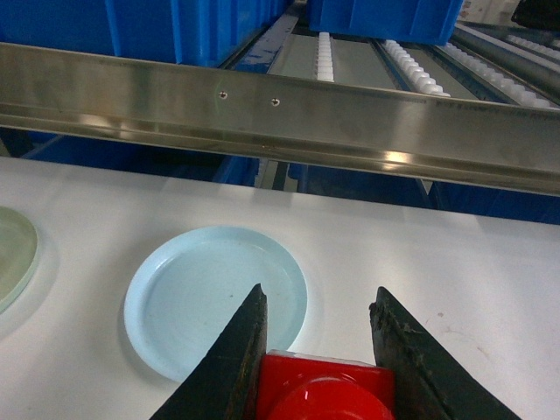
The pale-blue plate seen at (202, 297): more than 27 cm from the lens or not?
yes

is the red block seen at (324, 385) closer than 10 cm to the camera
yes

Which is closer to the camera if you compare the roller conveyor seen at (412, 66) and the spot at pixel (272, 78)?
Closer: the spot at pixel (272, 78)

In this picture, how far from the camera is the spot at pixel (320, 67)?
That's 52.0 cm.

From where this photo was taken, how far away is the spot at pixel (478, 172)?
42.3 cm, roughly.

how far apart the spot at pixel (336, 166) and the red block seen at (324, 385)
It comes to 36.3 cm.

